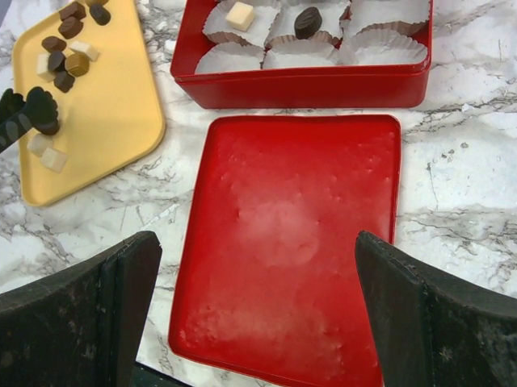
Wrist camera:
To drop the yellow tray at pixel (112, 122) out of the shot soonest, which way should the camera pan, left or right?
right
Laying a cloth over one half of the frame, left or right, which half leaves the part of the yellow tray at pixel (112, 122) covered?
left
If a grasp were aimed at the exact centre of this view, on which side of the gripper would the red box at pixel (342, 86) be, left or right?
right
